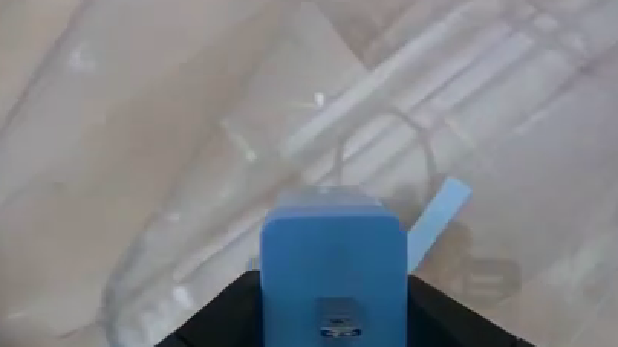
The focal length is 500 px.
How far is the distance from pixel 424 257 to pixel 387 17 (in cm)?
8.9

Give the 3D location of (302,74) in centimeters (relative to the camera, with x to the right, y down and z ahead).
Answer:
(-0.3, -3.7, 19.0)

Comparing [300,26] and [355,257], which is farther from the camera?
[300,26]

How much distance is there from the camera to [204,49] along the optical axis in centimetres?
19.6

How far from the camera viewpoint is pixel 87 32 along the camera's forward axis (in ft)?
0.663

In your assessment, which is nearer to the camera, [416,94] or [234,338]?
[234,338]

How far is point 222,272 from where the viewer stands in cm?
18.5

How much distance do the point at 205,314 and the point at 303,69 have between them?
12.8 centimetres

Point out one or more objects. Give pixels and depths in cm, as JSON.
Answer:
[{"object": "blue block", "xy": [334, 309], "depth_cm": 8.8}]

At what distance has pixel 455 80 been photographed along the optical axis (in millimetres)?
184

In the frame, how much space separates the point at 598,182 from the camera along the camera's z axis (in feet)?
0.573

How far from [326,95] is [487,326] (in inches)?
4.87

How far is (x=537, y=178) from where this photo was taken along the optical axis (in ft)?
0.581

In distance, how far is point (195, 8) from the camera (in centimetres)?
19.8

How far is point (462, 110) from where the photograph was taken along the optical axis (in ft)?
0.599

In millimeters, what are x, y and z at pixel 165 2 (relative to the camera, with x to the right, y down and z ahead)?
(-58, -68, 200)

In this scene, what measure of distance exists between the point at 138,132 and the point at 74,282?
0.214 feet
